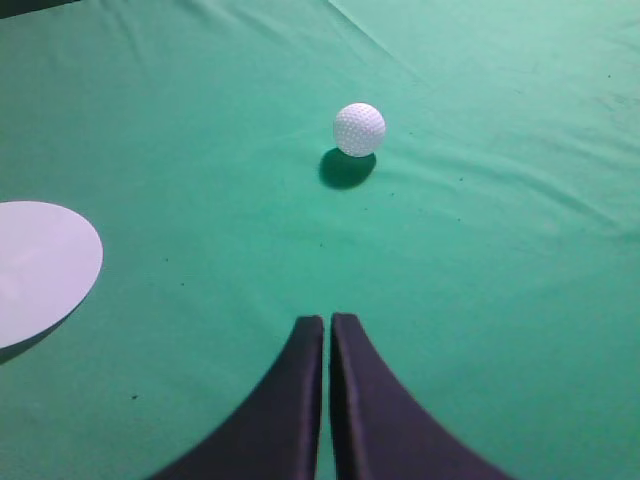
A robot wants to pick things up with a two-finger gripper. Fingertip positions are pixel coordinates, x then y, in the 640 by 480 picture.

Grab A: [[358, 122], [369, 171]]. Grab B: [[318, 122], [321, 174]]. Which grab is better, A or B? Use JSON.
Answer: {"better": "A", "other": "slips"}

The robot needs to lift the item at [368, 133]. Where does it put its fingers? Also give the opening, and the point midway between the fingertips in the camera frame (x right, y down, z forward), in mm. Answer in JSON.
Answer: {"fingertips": [[318, 155], [398, 135]], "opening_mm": 67, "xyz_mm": [30, -60, 380]}

